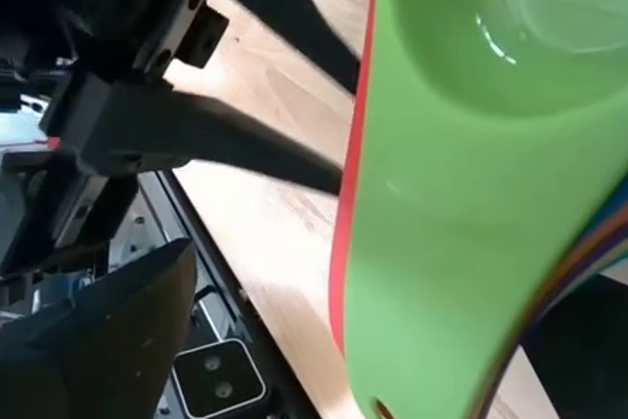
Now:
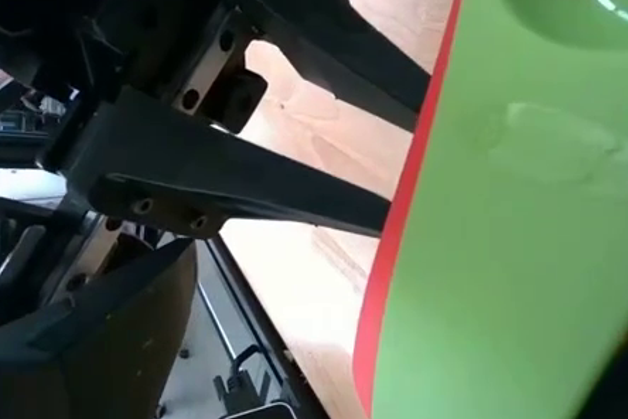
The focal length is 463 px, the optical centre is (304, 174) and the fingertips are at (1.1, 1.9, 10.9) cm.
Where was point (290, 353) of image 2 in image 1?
[244, 291]
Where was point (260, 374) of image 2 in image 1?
[215, 312]
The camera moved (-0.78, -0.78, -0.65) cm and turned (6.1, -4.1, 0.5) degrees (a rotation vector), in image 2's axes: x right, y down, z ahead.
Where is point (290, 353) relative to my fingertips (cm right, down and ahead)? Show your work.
Match in image 1: (244, 291)
Lens distortion: small
Without the rotation = (244, 291) rotated by (-6.1, 4.1, -0.5) degrees = (277, 345)
Disparity in x = 277 - 290 = -13 px
Pixels from centre = 277 - 304 = -27 px
Depth = (focal length * move right - pixels from centre * move ahead) / disparity = (463 * (-0.78) - (-27) * (-0.65)) / (-13) = (-361.14 - 17.55) / (-13) = -378.69 / (-13) = 29.1 cm
Right of the camera = (x - centre x) * depth / focal length = (290 - 304) * 29.1 / 463 = -0.9 cm
Down from the camera = (y - centre y) * depth / focal length = (353 - 174) * 29.1 / 463 = 11.3 cm
Offset = (right, down, depth) - fingertips = (-0.9, 11.3, 29.1) - (1.1, 1.9, 10.9) = (-2.0, 9.4, 18.2) cm
Between the fingers? no
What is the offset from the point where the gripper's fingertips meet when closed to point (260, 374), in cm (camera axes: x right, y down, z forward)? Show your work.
Match in image 1: (215, 312)
Lens distortion: small, but there's too little parallax to triangulate reliably
Estimated depth ~ 30.6 cm
Right of the camera = (x - centre x) * depth / focal length = (260 - 304) * 30.6 / 463 = -2.9 cm
Down from the camera = (y - centre y) * depth / focal length = (374 - 174) * 30.6 / 463 = 13.2 cm
Offset = (right, down, depth) - fingertips = (-2.9, 13.2, 30.6) - (1.1, 1.9, 10.9) = (-4.0, 11.3, 19.7) cm
Between the fingers? no
